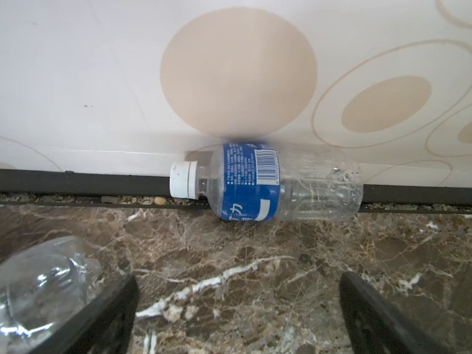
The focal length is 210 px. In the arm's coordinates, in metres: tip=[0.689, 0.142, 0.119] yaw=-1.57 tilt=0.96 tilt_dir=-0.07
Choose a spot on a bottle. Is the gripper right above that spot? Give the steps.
Bottle: at (256, 181)
Going straight down, the gripper lands at: (225, 285)
Gap right in the image ≈ 0.020 m
Gap up in the image ≈ 0.066 m
Image right, in the arm's axes = (cos(yaw), sin(yaw)) = (cos(-1.57), sin(-1.57)) = (0.001, -1.000)
Image up, in the arm's axes = (-sin(yaw), cos(yaw)) = (1.000, 0.001)
Move = gap right × image right + gap up × image up = 0.020 × (0.001, -1.000) + 0.066 × (1.000, 0.001) = (0.066, -0.020) m
New position = tip + move = (0.689, 0.142) + (0.066, -0.020) = (0.755, 0.122) m
Distance to move = √(0.066² + (-0.020)²) = 0.069 m
Lined up (within 0.02 m)? 0.069 ≥ 0.02, so no
